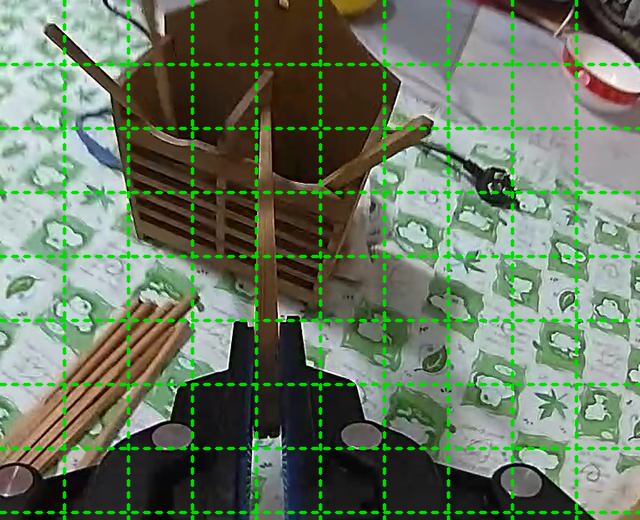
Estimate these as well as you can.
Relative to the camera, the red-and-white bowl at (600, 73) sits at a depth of 535 mm.
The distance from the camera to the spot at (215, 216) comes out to 302 mm.
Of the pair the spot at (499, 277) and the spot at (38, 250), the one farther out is the spot at (499, 277).
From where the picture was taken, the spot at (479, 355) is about 344 mm away.
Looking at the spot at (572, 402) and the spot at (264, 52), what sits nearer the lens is the spot at (264, 52).
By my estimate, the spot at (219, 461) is 81 mm from the camera.
